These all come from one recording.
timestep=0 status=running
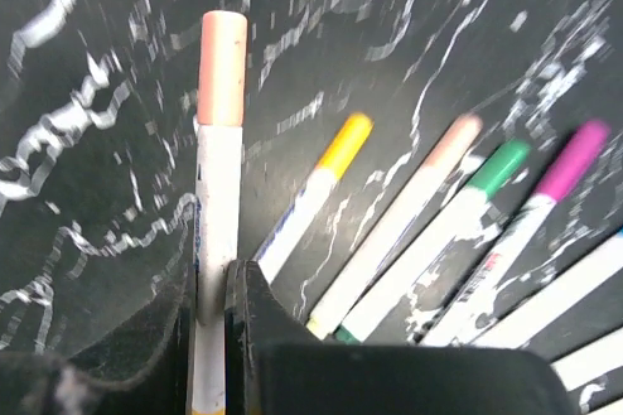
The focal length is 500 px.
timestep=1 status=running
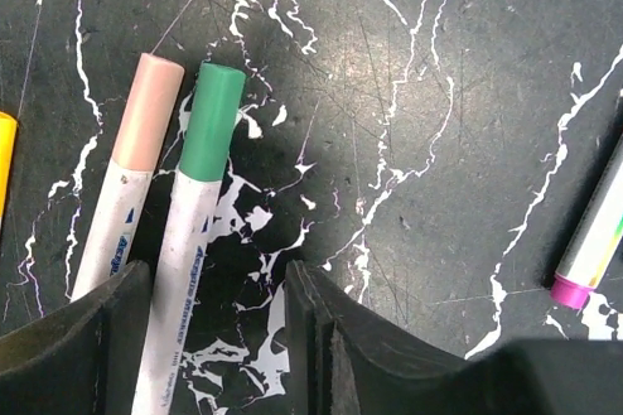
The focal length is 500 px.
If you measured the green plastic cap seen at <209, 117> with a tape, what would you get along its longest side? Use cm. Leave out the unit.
3.1
